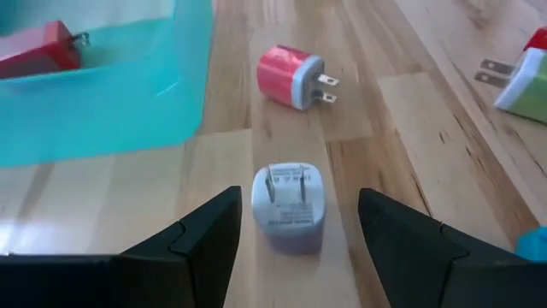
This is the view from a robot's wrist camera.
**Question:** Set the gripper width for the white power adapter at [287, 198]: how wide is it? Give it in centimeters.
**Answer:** 3.0

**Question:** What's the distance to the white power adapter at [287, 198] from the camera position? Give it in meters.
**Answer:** 0.114

